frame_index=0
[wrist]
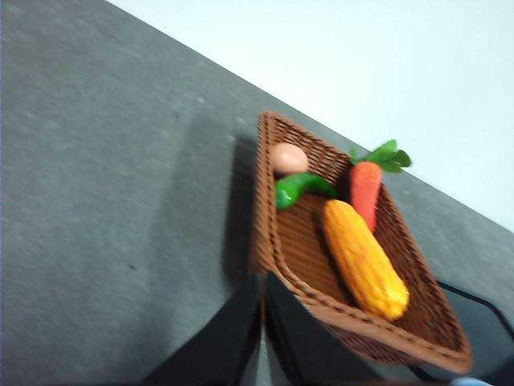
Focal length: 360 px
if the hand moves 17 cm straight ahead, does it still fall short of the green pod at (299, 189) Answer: yes
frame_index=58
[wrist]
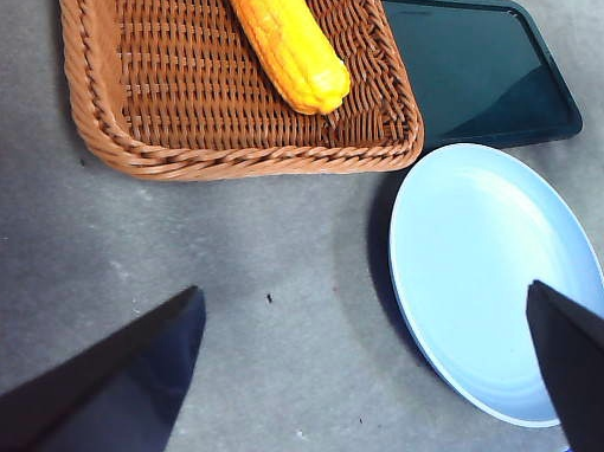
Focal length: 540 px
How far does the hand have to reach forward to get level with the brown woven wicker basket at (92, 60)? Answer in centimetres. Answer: 14.6 cm
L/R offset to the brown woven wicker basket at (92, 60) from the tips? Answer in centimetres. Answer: left by 12.8 cm
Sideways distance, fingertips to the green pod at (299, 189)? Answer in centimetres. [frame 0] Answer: right by 3.8 cm
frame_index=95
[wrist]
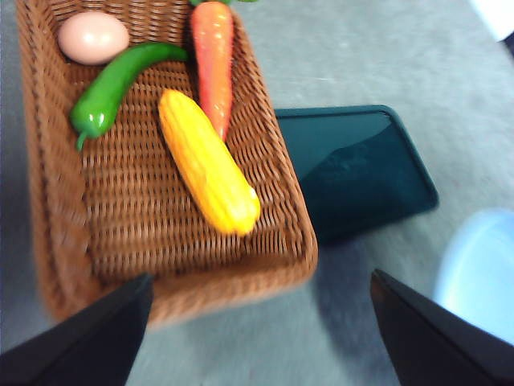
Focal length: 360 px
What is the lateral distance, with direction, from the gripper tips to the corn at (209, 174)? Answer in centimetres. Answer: left by 4.5 cm
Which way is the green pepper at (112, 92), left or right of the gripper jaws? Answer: left
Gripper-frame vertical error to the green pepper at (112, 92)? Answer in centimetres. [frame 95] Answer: up by 4.3 cm
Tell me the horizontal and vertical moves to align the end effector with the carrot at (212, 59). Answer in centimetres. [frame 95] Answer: left by 4.8 cm; up by 6.8 cm
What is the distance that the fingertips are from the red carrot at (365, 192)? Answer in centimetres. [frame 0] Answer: 33.8 cm
